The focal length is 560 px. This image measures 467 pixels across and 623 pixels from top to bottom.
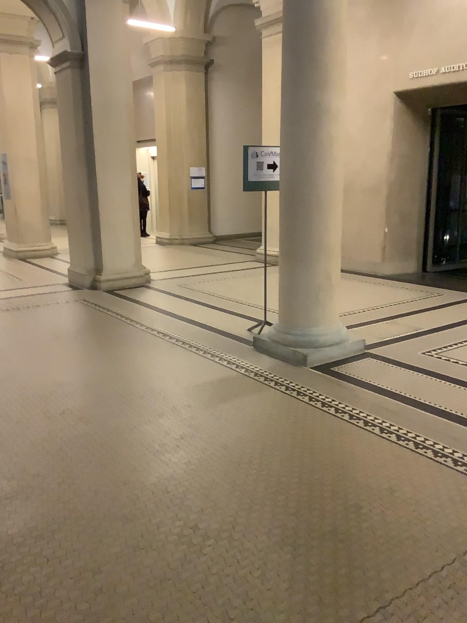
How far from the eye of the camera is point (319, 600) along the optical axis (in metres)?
2.10

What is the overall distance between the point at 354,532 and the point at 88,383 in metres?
2.45

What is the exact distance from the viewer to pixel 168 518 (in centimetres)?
260

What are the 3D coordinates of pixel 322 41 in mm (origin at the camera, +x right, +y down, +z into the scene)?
(686, -2082, 4305)

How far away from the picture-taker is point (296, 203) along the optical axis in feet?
15.5

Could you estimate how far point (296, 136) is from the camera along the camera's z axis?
4548 millimetres

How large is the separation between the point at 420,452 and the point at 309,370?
1.47m

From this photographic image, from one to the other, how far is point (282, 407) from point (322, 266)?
55.8 inches

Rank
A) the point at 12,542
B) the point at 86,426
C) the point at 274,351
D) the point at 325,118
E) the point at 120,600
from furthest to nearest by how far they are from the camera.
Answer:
the point at 274,351, the point at 325,118, the point at 86,426, the point at 12,542, the point at 120,600

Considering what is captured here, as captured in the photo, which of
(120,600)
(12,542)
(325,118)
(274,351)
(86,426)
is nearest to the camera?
(120,600)

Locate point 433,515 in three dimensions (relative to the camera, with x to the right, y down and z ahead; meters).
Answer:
(0.91, 0.93, 2.59)

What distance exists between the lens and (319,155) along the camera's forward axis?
4.48 m

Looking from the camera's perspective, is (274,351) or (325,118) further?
(274,351)

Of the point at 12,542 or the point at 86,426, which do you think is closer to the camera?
the point at 12,542

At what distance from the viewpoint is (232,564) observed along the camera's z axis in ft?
7.56

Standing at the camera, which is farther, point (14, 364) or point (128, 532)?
point (14, 364)

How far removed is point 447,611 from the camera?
2.04m

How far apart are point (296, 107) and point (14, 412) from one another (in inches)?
123

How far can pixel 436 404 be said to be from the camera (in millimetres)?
3824

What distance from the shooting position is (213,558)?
2.33 m

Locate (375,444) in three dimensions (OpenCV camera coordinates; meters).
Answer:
(0.82, 0.77, 3.29)

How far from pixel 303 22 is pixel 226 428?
3097mm

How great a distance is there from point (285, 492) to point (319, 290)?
2287 millimetres
